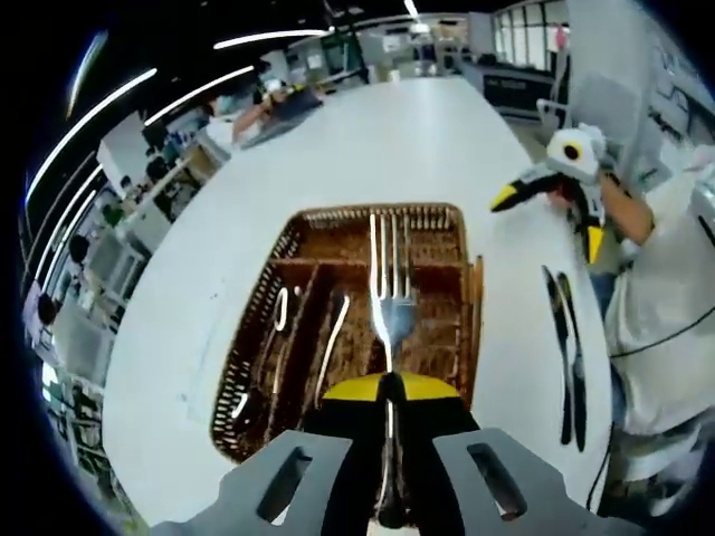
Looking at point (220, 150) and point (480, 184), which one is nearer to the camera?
point (480, 184)

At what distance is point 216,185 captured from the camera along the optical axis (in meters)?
0.70

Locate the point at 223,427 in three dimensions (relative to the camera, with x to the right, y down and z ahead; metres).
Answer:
(-0.183, 0.178, 0.190)

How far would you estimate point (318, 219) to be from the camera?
0.35m

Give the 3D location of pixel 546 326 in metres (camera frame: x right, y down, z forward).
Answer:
(0.193, 0.059, 0.220)

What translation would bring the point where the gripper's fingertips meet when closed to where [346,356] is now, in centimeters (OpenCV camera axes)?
(-3.4, 3.9, 12.5)

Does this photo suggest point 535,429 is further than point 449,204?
No

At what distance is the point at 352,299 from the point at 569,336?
0.27 metres

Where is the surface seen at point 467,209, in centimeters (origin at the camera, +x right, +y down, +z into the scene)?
(13.9, -10.4, 34.7)

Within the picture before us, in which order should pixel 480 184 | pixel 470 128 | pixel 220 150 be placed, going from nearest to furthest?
1. pixel 480 184
2. pixel 470 128
3. pixel 220 150

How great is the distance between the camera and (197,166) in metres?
2.17

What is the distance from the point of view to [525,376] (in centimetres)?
19.7

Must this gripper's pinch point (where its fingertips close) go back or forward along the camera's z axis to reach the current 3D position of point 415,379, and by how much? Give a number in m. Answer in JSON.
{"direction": "back", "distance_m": 0.025}

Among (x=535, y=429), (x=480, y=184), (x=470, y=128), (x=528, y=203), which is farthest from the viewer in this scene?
(x=470, y=128)

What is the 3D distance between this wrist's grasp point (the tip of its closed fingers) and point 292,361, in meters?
0.14

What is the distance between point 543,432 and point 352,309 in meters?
0.26

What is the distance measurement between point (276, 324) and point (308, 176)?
0.38 m

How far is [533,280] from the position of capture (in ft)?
0.84

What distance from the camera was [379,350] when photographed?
0.747 feet

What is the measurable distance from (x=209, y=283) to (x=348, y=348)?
0.33m

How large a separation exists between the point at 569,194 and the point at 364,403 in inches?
15.35

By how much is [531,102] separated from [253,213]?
3001 mm

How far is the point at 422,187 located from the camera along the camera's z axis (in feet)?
1.31

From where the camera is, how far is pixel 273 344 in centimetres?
27.3

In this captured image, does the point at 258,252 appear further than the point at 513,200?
Yes

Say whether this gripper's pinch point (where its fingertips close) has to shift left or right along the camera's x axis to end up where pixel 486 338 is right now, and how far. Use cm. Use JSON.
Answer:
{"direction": "right", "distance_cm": 11.8}

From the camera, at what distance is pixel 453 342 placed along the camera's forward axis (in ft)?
0.77
